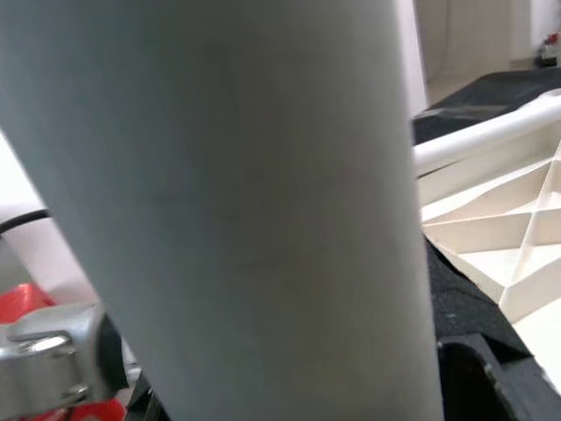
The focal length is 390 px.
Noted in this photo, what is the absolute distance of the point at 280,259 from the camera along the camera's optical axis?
5.2 cm

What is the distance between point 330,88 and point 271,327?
3.4 centimetres

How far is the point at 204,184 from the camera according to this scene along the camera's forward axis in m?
0.047

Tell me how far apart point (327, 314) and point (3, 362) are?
0.732 feet

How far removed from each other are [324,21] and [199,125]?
1.9cm

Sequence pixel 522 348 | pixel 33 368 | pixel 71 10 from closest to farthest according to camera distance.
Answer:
pixel 71 10, pixel 522 348, pixel 33 368

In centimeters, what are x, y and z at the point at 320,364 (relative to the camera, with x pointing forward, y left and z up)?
(6.0, -0.6, -2.4)

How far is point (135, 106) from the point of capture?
0.045 meters

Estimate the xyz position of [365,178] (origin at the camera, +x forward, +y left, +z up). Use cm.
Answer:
(5.2, -1.1, 0.4)

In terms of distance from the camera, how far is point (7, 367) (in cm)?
20.4

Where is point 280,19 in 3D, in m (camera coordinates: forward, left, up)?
(0.044, 0.000, 0.022)

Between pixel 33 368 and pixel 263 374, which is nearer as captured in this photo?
pixel 263 374

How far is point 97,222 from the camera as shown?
0.172 ft

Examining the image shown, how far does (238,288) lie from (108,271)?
0.066 ft

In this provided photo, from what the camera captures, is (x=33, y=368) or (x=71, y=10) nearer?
(x=71, y=10)

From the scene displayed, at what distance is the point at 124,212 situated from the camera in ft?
0.164

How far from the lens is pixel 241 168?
4.7cm

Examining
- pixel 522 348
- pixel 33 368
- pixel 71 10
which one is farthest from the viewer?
pixel 33 368

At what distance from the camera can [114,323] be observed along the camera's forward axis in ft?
0.211

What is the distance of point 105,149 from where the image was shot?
0.047 meters

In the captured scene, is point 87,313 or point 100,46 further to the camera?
point 87,313

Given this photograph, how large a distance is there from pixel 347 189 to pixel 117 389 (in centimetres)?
23.8

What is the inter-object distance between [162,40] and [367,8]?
0.083 ft
